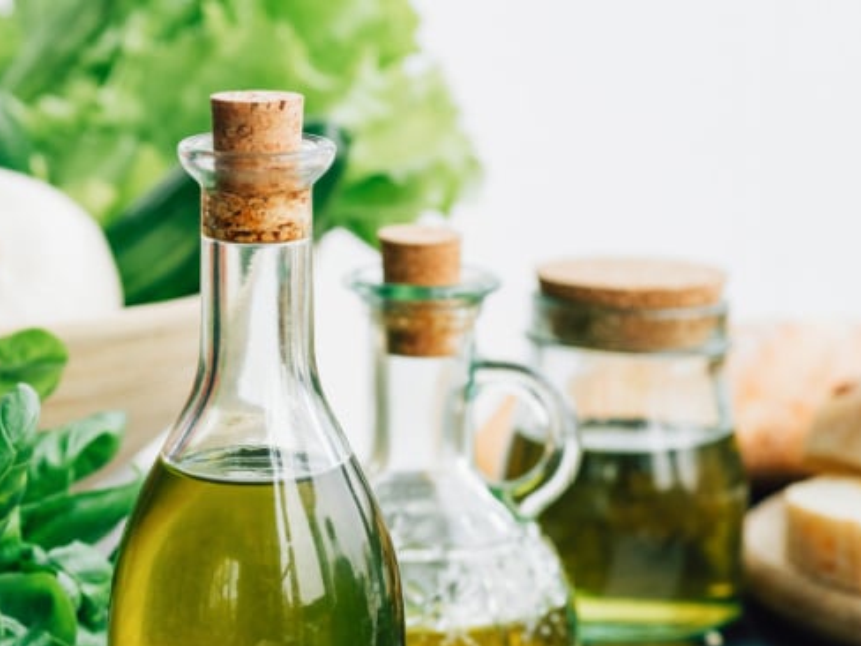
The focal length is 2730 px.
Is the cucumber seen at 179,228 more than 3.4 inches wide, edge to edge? nope
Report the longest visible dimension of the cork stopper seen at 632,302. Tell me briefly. It comes to about 2.7 inches.
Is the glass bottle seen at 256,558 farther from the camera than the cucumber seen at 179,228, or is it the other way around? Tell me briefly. The cucumber, I'd say.
